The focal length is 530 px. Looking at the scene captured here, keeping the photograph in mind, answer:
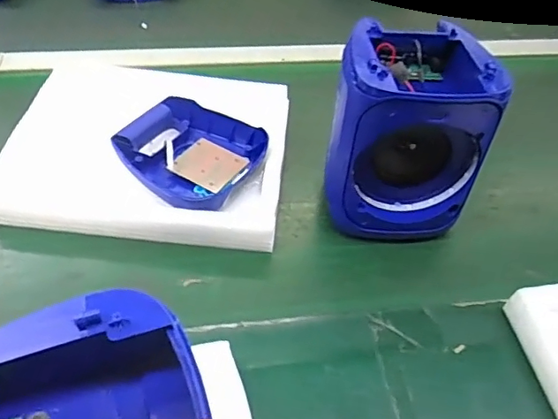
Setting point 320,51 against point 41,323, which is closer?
point 41,323

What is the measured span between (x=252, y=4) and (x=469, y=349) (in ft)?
2.648

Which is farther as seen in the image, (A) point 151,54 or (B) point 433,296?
(A) point 151,54

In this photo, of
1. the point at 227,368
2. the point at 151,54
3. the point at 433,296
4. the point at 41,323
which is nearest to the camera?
the point at 41,323

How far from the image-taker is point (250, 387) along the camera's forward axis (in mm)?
523

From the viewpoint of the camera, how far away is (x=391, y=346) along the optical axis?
1.852 ft

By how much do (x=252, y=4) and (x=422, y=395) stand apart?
33.09 inches

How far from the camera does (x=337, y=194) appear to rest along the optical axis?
0.632m

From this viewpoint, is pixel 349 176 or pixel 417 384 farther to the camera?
pixel 349 176

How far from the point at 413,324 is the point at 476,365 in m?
0.075

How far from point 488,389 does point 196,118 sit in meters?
0.507

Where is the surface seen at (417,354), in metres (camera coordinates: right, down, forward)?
(0.147, 0.153, 0.560)

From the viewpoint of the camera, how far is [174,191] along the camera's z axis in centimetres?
65.8

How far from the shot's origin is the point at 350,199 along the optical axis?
0.635 meters

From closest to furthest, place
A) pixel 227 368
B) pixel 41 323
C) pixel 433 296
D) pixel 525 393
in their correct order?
pixel 41 323 < pixel 227 368 < pixel 525 393 < pixel 433 296

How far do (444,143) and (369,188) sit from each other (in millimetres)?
106

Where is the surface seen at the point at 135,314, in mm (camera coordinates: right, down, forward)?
(-85, 62, 312)

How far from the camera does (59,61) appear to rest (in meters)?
0.831

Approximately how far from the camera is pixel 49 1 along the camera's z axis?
1047mm

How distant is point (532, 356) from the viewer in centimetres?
57.5

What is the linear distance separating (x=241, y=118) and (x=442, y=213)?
0.304 metres

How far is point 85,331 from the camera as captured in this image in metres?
0.303

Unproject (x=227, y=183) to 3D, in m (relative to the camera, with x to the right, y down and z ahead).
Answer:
(-0.066, -0.033, 0.672)
